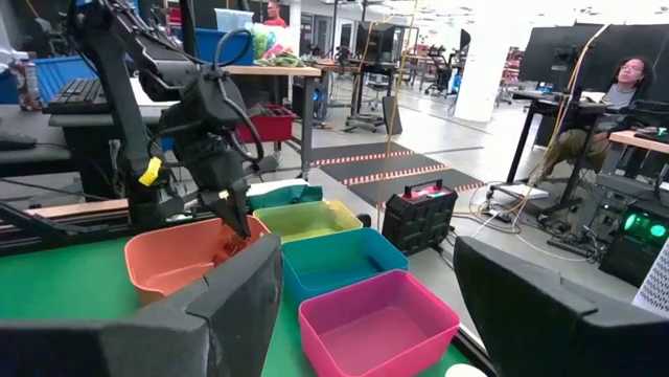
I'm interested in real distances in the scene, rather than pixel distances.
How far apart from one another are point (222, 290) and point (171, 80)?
19.18 inches

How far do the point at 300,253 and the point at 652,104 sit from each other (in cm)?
328.6

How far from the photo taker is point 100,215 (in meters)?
0.72

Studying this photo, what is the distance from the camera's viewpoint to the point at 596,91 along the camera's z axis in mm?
2808

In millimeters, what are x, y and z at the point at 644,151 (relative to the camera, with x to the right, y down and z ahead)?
(2288, -297, 2495)

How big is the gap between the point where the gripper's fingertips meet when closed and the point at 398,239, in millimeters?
2189

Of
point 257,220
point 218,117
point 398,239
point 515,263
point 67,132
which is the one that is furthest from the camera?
point 398,239

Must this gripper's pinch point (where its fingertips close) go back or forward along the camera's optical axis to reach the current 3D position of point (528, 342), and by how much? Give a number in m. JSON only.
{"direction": "back", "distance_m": 0.040}

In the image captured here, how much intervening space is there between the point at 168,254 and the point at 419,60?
6243 mm

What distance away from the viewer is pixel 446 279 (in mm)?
2188

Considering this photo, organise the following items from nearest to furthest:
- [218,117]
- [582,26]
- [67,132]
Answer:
1. [218,117]
2. [67,132]
3. [582,26]

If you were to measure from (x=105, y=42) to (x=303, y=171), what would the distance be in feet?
9.68

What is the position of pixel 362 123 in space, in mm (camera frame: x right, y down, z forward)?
(399, -1226, 6098)

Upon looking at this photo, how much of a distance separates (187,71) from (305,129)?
2940mm

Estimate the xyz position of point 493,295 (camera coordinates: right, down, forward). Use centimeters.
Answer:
(3.7, 2.5, 8.1)

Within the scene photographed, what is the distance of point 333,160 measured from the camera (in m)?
4.26

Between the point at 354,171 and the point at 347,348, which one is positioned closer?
the point at 347,348

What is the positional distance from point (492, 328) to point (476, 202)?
3.58 meters

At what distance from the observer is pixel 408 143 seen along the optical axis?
5257mm

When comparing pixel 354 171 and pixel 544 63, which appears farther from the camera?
pixel 354 171

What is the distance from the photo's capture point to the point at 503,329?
3.06 inches

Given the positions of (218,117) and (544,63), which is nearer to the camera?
(218,117)

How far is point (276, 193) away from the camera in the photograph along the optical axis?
0.77 m

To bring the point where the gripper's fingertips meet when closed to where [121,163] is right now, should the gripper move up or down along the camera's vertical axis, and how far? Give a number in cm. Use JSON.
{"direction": "up", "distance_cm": 6.8}

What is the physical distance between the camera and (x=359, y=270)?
642 millimetres

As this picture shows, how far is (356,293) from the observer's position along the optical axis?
1.646 ft

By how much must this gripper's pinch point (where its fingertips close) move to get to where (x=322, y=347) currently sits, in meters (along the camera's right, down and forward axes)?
(-0.031, 0.162, 0.278)
